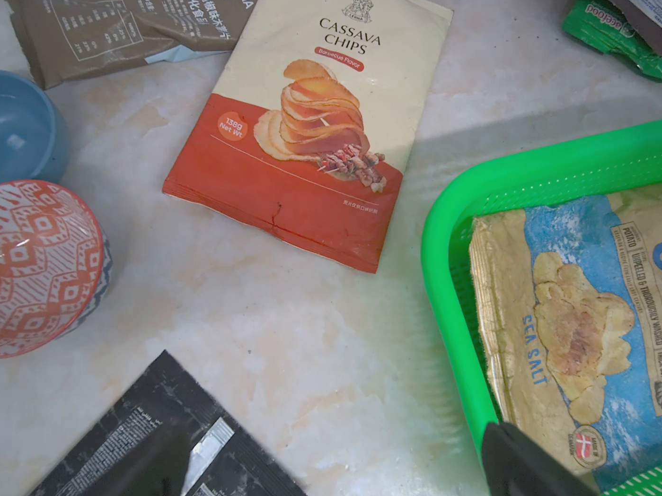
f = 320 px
Is distance camera to point (415, 334) smaller than 15 centimeters? (Y/N)
Answer:
N
Looking at this photo, what's the depth of the red-patterned bowl @ (7, 266), in cm?
Answer:
23.2
How far into the scene is point (370, 75), counting from the camera, in cm?
Answer:
31.3
How far does point (464, 390) lie from the point of view of this shot, in cm?
Answer:
17.8
If I'm looking through this camera, how far away is point (560, 116), in cm?
Answer:
34.0
Depth reading at point (272, 439), in cm?
Answer:
24.6
Say whether point (578, 31) is located less than 60 centimeters from the camera that shot this. (Y/N)
Answer:
Y
Find the real distance, not the image one, between point (272, 439) and the red-patterned bowl @ (7, 266). Give it in cm.
Answer:
23.4
